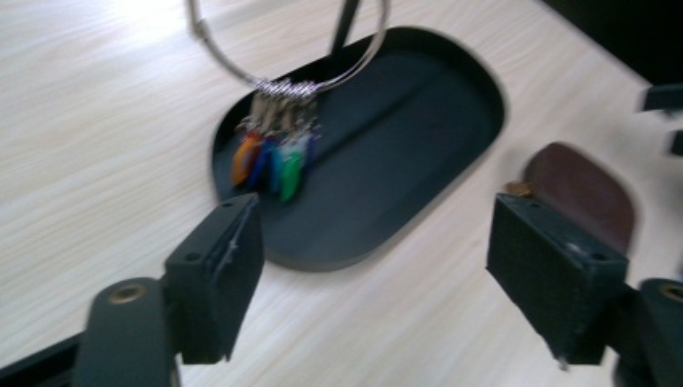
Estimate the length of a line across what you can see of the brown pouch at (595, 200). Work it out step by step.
True size ~ 10.2 cm
Edges: (528, 163), (633, 221)
Size in the image = sqrt((633 - 528)**2 + (221 - 163)**2) = 120 px
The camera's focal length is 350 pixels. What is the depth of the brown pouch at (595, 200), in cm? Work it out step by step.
Depth = focal length * true size / size in the image = 350 * 10.2 / 120 = 29.7 cm
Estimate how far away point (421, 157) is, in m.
0.317
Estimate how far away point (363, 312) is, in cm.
24.4
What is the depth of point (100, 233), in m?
0.228
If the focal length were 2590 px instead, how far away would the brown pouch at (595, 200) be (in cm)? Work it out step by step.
Depth = focal length * true size / size in the image = 2590 * 10.2 / 120 = 220.1 cm
